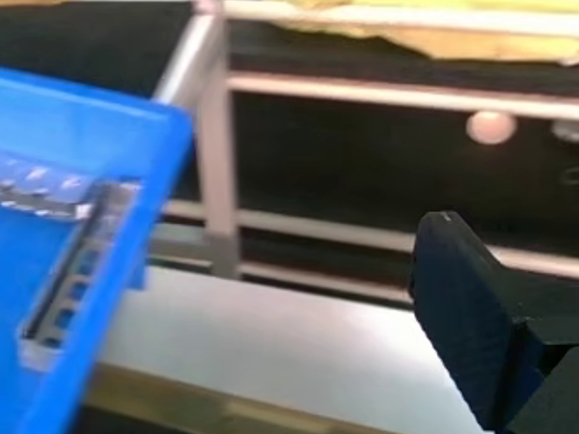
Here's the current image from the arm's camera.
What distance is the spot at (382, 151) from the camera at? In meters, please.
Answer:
Somewhere near 1.49 m.
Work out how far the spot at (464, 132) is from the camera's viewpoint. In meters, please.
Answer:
Roughly 1.56 m from the viewpoint.
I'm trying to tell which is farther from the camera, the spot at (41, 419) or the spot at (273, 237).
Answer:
The spot at (273, 237) is farther.
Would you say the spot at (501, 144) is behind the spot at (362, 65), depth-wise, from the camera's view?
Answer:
yes
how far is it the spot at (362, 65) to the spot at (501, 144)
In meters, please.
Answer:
It's about 0.58 m.
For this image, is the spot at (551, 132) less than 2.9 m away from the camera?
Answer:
yes
